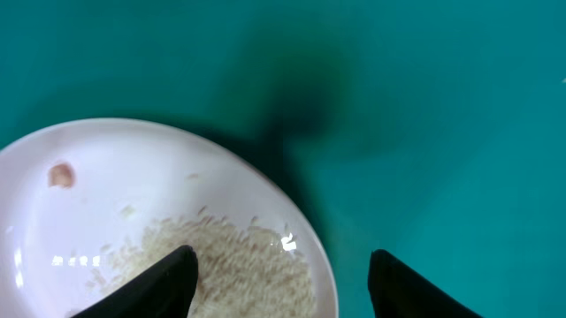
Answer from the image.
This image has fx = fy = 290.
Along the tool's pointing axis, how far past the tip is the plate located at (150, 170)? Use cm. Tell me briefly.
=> About 5.1cm.
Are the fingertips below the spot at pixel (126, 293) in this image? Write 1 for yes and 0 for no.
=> 0.
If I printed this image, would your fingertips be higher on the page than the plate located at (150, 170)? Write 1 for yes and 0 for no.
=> 0.
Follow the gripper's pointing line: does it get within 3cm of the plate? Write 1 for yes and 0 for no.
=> 0
